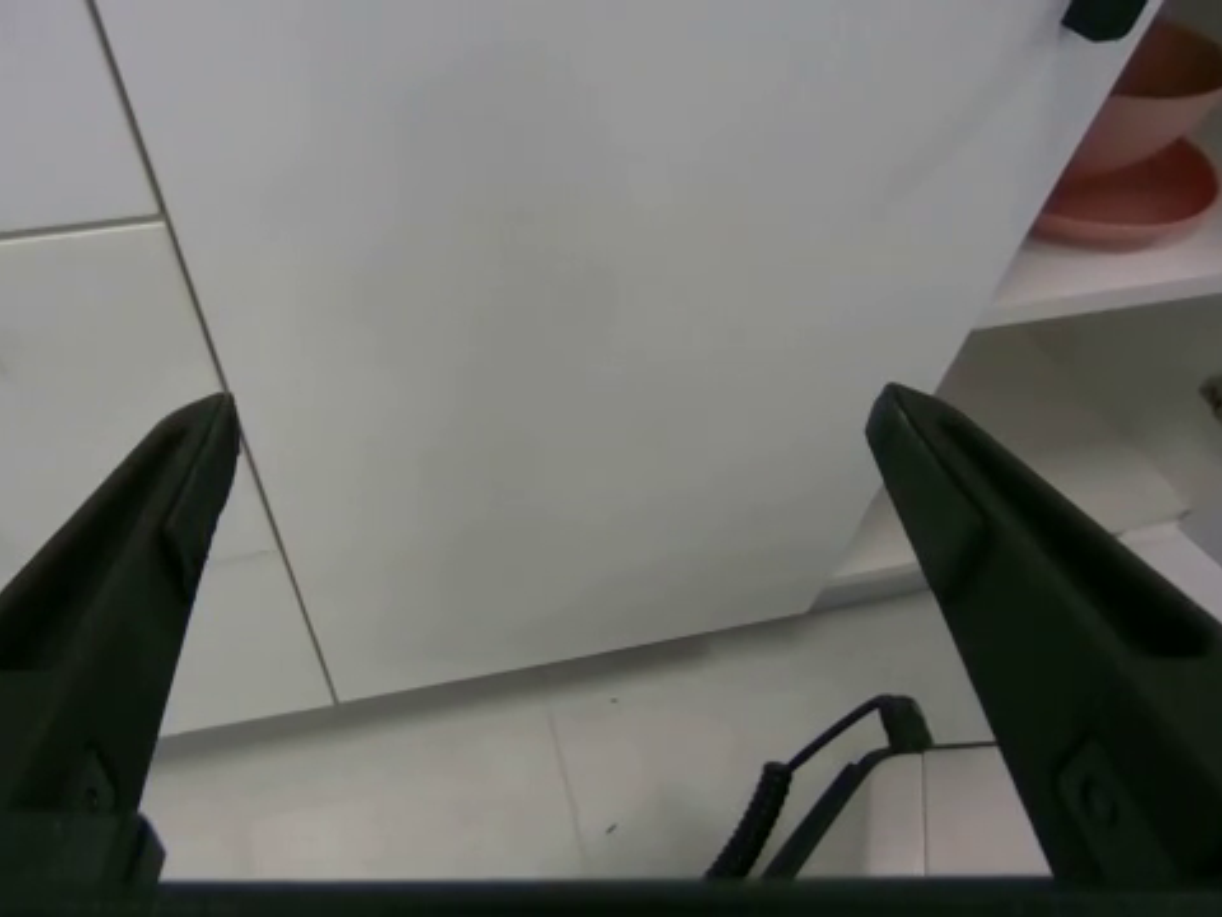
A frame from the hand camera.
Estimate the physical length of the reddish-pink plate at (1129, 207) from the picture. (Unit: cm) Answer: 11.8 centimeters
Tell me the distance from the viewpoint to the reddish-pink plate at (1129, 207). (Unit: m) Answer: 0.490 meters
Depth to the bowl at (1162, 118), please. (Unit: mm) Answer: 470 millimeters
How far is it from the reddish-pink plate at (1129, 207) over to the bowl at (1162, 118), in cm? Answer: 4.9 centimeters
